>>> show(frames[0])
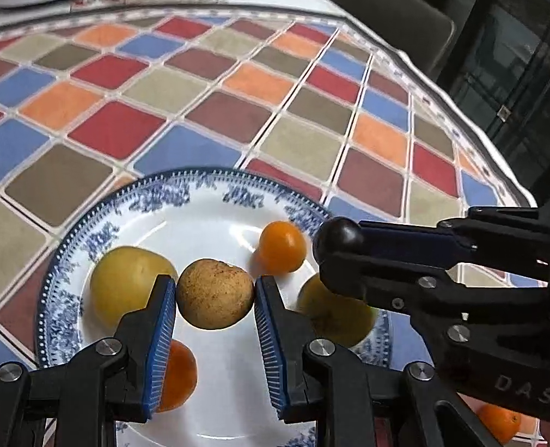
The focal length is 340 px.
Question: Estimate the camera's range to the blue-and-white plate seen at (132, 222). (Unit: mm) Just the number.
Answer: 204

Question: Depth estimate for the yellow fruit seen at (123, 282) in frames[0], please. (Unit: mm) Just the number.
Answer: 145

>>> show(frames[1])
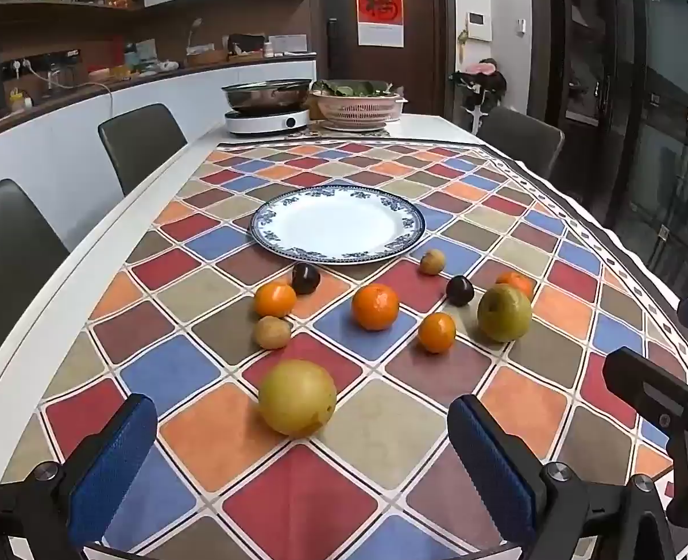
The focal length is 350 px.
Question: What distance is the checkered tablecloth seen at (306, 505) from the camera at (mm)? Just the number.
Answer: 172

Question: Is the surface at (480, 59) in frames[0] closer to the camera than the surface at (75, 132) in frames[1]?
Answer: No

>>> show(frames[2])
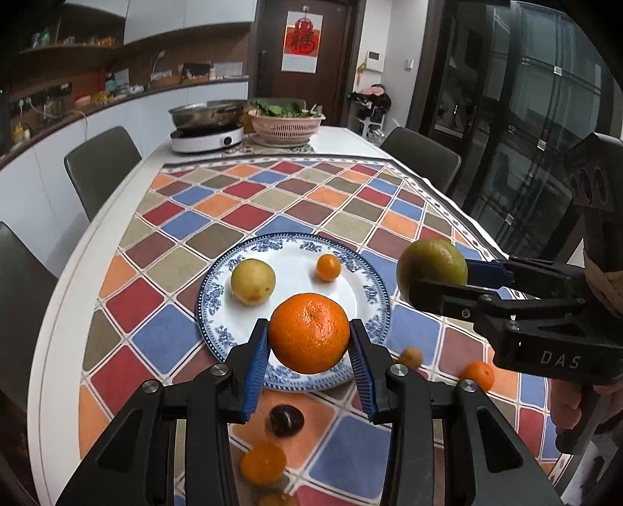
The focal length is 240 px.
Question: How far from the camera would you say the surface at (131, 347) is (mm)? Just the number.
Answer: 195

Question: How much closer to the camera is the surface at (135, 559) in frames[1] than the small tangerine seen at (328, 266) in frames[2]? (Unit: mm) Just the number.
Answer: 156

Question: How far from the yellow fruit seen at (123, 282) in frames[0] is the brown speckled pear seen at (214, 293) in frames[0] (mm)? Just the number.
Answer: 62

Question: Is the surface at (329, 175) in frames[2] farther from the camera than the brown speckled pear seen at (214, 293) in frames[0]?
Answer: Yes

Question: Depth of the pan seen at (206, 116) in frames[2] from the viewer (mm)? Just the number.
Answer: 539

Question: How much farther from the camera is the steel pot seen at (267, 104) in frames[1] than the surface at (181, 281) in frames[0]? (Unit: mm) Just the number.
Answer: 742

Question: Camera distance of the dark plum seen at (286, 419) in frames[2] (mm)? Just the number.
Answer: 157

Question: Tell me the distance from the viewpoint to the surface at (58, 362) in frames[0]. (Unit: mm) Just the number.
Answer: 139

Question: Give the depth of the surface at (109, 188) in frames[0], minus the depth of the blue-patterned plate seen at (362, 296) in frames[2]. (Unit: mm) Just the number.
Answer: -54

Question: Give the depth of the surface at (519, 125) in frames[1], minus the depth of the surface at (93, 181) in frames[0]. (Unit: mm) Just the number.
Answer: 643

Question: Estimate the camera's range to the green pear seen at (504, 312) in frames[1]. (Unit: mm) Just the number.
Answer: 263

